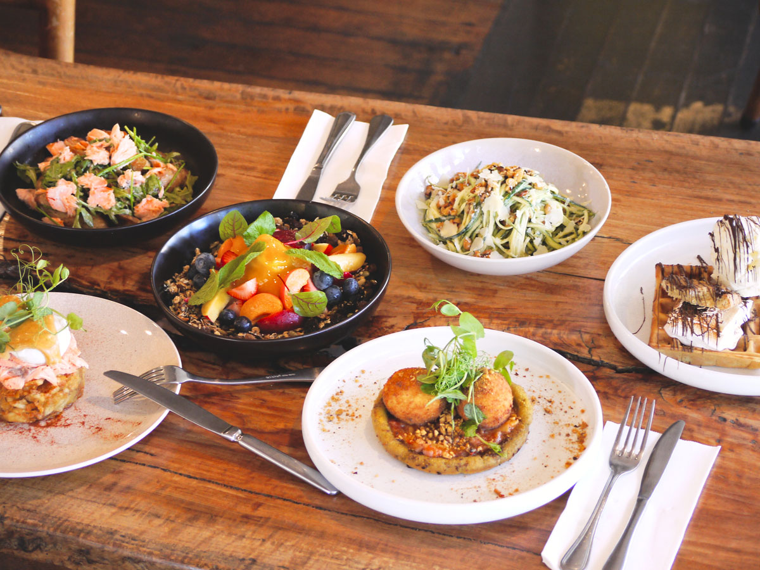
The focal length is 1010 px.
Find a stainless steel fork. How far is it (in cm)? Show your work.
Pixel: (190, 377)
Edge pixels: (113, 392), (323, 368)
Size in pixels = √((323 - 113)² + (392 - 368)²) = 211 px
Real size ≈ 18.5 cm
Depth = focal length · real size / size in pixels = 1010 · 18.5 / 211 = 88.6 cm
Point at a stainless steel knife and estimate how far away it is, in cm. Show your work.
Pixel: (221, 427)
Edge pixels: (109, 370), (335, 489)
Size in pixels = √((335 - 109)² + (489 - 370)²) = 255 px
Real size ≈ 21.3 cm
Depth = focal length · real size / size in pixels = 1010 · 21.3 / 255 = 84.4 cm
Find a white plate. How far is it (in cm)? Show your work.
Pixel: (449, 493)
Edge pixels: (304, 429), (600, 438)
Size in pixels = √((600 - 304)² + (438 - 429)²) = 296 px
Real size ≈ 24.1 cm
Depth = focal length · real size / size in pixels = 1010 · 24.1 / 296 = 82.2 cm
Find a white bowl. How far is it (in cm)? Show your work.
Pixel: (505, 153)
Edge pixels: (396, 199), (608, 191)
Size in pixels = √((608 - 396)² + (199 - 191)²) = 212 px
Real size ≈ 22.8 cm
Depth = focal length · real size / size in pixels = 1010 · 22.8 / 212 = 108.6 cm
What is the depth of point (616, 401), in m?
0.88
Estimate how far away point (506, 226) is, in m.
1.03
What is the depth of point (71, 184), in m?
1.04
